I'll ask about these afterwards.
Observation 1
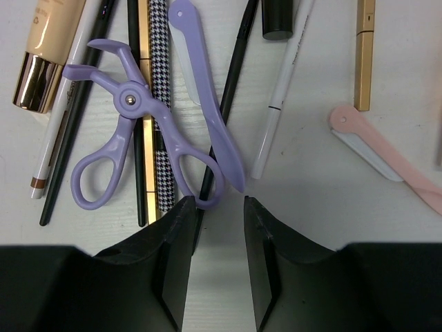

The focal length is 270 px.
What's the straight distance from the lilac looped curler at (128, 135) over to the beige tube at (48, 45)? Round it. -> ~0.06m
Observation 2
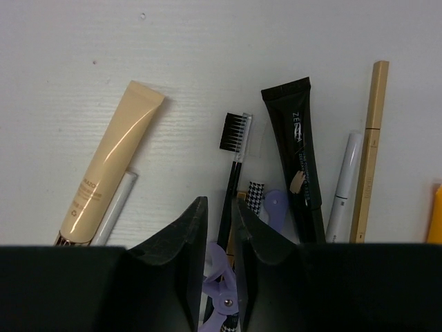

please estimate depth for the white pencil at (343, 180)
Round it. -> ~0.17m
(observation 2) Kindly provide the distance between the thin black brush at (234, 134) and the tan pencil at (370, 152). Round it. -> ~0.08m
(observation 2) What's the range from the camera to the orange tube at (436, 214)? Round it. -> ~0.17m
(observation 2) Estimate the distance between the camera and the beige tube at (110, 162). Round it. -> ~0.15m
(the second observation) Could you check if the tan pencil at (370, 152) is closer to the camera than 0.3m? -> Yes
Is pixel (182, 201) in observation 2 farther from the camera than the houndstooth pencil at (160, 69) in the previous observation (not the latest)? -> Yes
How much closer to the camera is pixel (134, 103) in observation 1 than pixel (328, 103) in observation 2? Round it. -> 0.03m
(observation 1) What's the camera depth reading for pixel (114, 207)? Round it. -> ~0.16m
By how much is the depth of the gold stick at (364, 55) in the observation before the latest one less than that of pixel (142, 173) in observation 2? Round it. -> 0.03m
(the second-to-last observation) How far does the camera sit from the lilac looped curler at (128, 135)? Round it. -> ~0.14m
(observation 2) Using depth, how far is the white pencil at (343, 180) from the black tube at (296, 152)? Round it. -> ~0.04m
